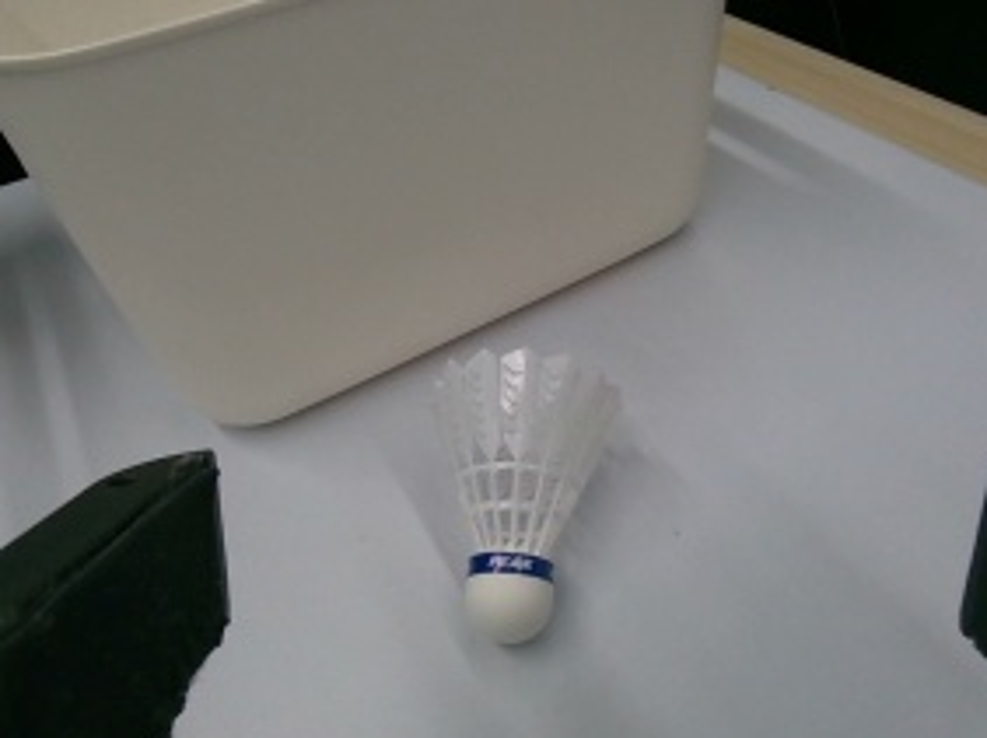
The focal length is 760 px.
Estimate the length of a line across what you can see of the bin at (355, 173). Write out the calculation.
Real span ≈ 24.0 cm
Edges: (54, 213), (691, 213)
Apparent span = 691 - 54 = 637 px
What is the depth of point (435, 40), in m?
0.219
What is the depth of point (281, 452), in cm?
28.9
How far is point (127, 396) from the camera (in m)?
0.320
